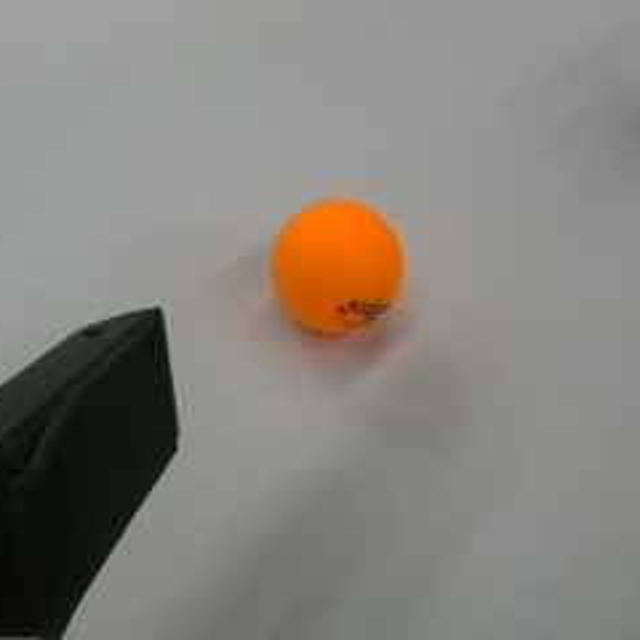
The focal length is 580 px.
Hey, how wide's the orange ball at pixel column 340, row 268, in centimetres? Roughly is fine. Approximately 4 centimetres
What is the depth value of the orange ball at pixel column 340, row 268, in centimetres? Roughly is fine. Approximately 16 centimetres
